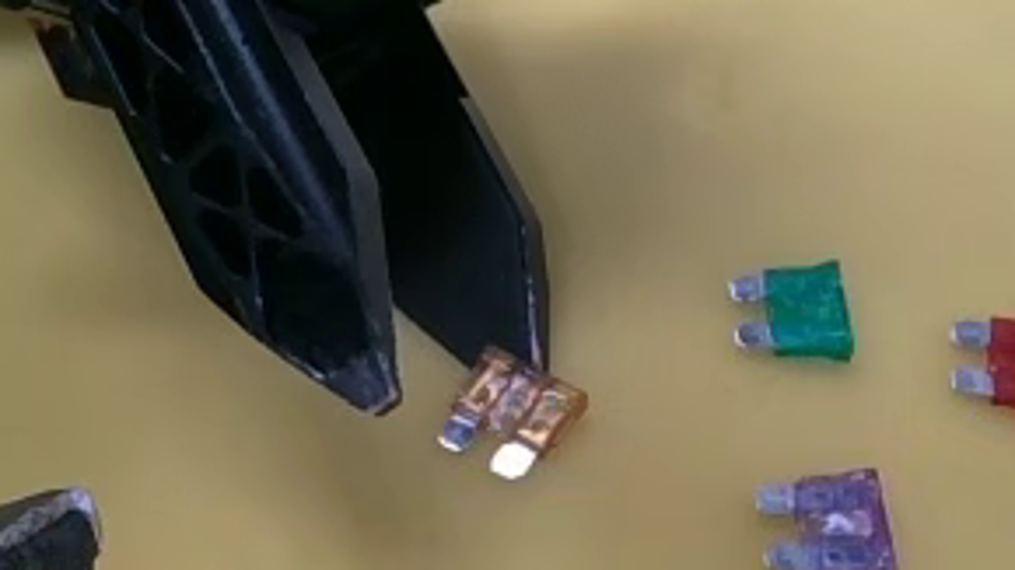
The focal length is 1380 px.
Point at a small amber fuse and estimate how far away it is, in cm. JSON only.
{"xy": [509, 400], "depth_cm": 21.4}
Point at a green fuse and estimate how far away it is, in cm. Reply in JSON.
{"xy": [806, 305], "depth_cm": 23.1}
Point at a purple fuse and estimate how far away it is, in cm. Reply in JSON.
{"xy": [845, 543], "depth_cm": 20.2}
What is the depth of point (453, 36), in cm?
27.3
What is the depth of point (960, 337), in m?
0.231
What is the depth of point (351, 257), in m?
0.187
